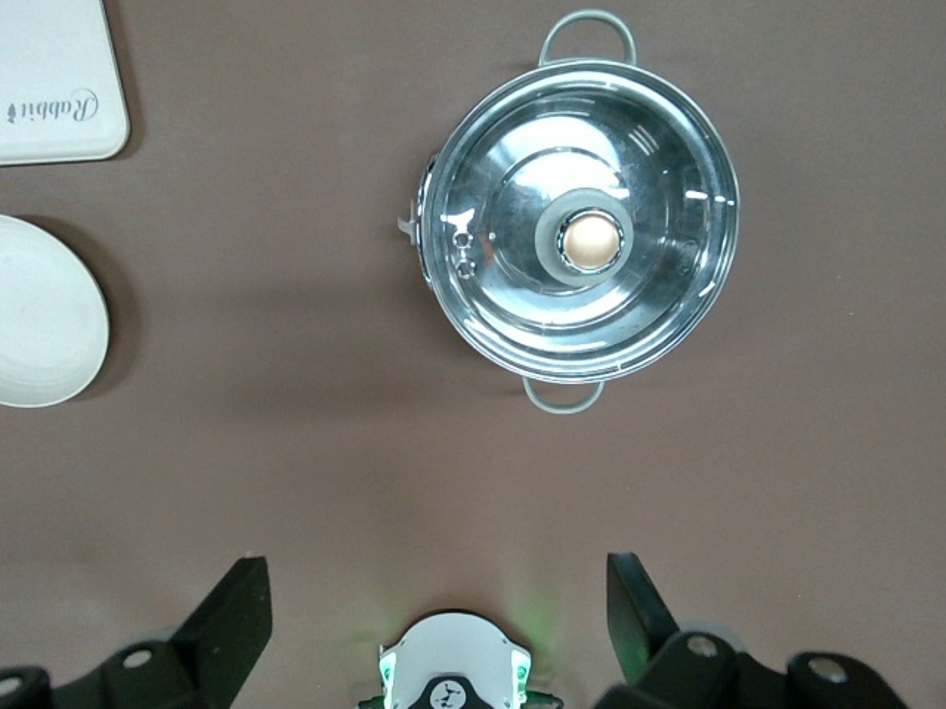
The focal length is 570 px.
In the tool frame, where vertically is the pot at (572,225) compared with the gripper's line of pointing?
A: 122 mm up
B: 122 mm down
A: 122 mm up
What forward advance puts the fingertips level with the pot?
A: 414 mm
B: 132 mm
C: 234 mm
C: 234 mm
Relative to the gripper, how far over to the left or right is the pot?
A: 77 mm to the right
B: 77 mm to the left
A: 77 mm to the right
